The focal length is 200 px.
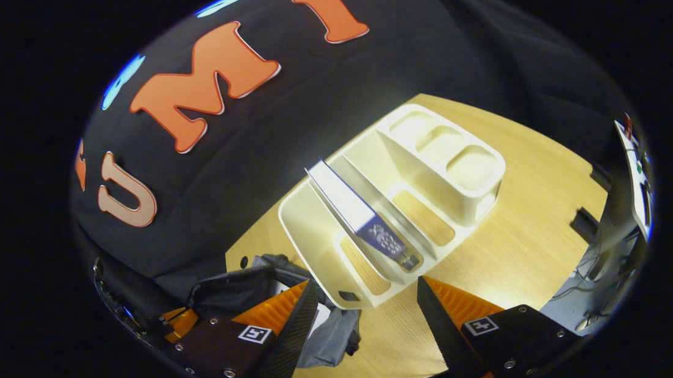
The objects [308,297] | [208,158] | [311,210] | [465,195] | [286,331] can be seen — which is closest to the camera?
[286,331]

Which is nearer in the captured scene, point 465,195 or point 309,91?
point 465,195

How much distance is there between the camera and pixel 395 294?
1.008ft

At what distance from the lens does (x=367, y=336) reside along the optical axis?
0.280 metres

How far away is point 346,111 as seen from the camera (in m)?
0.566

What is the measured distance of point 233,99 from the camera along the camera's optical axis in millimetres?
393

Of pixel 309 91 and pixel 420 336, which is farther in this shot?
pixel 309 91

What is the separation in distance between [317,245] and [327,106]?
1.409 feet

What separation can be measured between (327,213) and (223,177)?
1.204 ft

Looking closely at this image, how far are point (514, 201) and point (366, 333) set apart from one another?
0.423 m

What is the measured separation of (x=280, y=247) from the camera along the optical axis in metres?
0.547

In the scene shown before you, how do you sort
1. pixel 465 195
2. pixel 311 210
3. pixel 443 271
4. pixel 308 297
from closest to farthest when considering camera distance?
pixel 308 297
pixel 465 195
pixel 443 271
pixel 311 210

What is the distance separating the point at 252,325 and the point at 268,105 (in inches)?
20.59

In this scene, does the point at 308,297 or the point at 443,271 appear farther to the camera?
the point at 443,271

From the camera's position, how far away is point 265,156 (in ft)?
1.799

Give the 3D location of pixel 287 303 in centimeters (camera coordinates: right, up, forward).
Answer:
(-3.3, -8.0, 10.0)

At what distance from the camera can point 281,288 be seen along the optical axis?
1.293 feet

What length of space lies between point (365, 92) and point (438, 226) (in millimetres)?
489

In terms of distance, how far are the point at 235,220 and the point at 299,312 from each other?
652mm

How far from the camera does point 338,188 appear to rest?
0.211 meters

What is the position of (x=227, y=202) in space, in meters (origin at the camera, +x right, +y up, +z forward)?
(-0.368, -0.044, 0.585)

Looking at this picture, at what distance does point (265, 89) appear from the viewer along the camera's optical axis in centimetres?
41.7

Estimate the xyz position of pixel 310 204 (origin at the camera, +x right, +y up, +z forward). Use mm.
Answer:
(-49, -32, 362)
